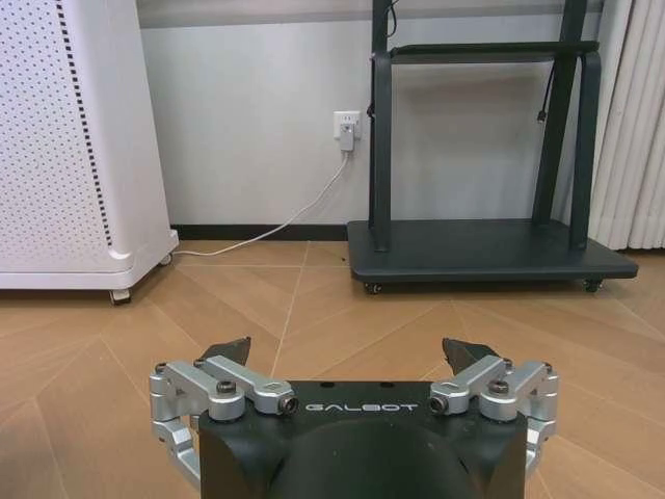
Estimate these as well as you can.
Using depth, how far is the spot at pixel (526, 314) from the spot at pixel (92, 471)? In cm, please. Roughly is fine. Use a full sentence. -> Between the spot at pixel (526, 314) and the spot at pixel (92, 471), the distance is 89 cm.
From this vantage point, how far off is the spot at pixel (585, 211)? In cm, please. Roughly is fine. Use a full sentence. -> The distance from the camera to the spot at pixel (585, 211) is 105 cm.
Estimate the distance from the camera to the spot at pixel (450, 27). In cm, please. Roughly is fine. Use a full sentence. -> In camera coordinates, the spot at pixel (450, 27) has a depth of 119 cm.
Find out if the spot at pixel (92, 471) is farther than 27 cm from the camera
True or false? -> True.
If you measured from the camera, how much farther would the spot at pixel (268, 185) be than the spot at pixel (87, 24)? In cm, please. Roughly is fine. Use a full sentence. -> The spot at pixel (268, 185) is more remote from the camera than the spot at pixel (87, 24) by 59 cm.
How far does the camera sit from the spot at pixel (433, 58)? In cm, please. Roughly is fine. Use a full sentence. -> The spot at pixel (433, 58) has a depth from the camera of 104 cm.
